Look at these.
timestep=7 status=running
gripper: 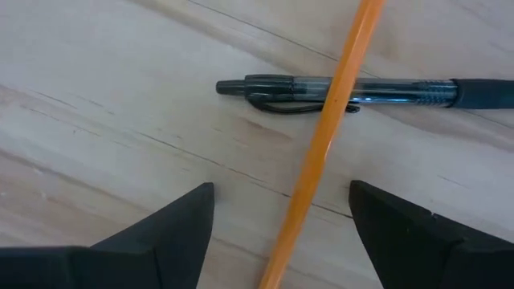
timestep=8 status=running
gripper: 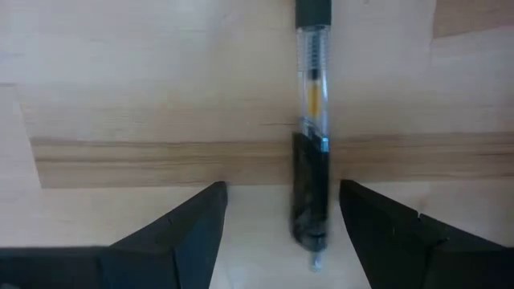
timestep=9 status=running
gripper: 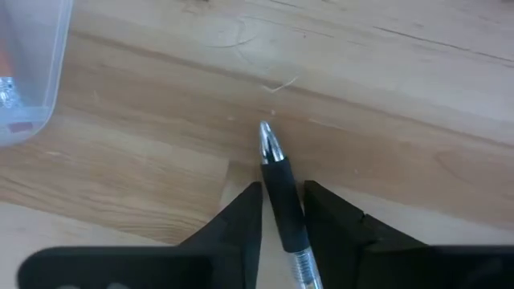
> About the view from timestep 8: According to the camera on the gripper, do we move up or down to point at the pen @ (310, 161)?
up
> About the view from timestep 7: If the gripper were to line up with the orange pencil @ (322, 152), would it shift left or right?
right
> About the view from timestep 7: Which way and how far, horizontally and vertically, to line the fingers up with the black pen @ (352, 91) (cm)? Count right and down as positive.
[3, -4]
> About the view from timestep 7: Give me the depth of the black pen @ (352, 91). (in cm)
10
